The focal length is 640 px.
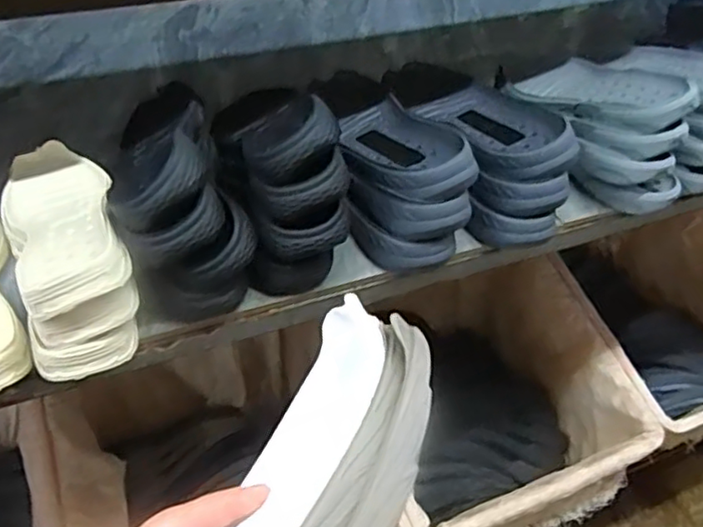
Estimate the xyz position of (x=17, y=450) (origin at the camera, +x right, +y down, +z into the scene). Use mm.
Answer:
(-649, 365, 1220)

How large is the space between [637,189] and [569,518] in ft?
2.089

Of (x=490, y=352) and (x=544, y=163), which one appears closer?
(x=544, y=163)

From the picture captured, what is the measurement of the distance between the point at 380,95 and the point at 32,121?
1.591ft

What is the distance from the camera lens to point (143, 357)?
59.1 cm

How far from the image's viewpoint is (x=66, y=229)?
0.588m

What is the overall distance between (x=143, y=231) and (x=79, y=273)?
0.210 feet

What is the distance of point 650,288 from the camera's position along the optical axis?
1674mm

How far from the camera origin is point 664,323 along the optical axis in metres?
1.397

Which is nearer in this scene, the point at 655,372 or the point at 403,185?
the point at 403,185

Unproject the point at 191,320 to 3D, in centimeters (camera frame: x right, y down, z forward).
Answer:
(-15.2, 5.4, 60.0)

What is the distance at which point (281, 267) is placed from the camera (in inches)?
23.81

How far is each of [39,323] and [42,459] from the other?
2.965ft

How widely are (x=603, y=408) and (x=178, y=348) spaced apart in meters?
0.841

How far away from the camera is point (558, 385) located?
125.6 centimetres

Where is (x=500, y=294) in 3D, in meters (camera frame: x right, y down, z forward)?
(0.306, 0.064, 1.326)

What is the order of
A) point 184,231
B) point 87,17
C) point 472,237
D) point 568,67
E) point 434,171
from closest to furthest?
1. point 184,231
2. point 434,171
3. point 472,237
4. point 568,67
5. point 87,17

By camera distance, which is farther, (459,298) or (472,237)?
(459,298)

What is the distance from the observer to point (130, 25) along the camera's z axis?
106.3cm

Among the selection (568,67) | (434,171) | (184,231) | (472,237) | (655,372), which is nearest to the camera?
(184,231)

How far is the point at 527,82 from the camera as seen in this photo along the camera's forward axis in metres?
0.881

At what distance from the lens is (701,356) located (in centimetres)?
135.1

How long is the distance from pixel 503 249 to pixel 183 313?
0.351 metres
